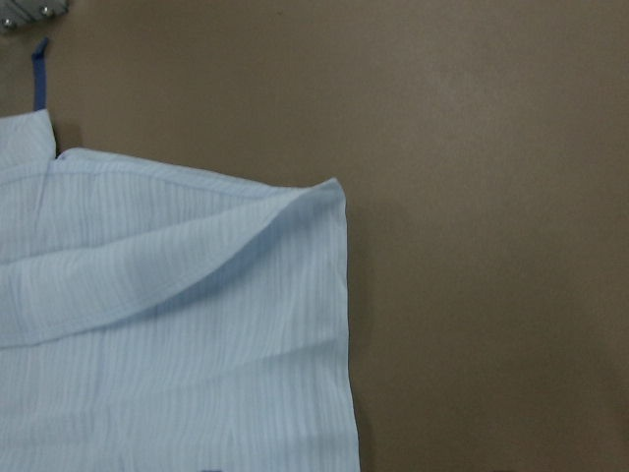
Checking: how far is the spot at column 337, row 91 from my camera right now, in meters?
roughly 0.276 meters
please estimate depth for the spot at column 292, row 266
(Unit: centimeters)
roughly 24.6 centimeters
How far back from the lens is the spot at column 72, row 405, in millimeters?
roughly 255 millimeters
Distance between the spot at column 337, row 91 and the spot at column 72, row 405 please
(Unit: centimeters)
roughly 23.8 centimeters
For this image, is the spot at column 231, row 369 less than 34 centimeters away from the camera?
yes
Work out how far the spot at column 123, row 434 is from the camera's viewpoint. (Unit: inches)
roughly 9.6 inches
